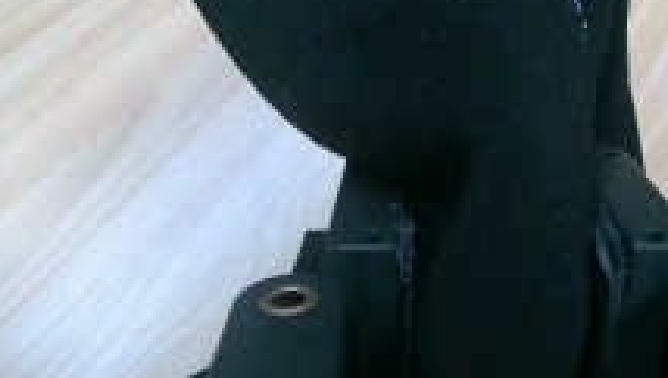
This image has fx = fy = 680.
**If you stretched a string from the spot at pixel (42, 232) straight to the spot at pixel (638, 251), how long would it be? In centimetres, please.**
21.9 centimetres

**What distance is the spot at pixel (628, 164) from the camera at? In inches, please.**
3.9 inches

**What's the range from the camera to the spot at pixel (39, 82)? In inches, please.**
10.9 inches

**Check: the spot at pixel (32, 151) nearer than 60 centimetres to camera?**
yes

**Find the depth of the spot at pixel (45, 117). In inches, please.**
10.6 inches

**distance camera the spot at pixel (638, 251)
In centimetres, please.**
7.7 centimetres

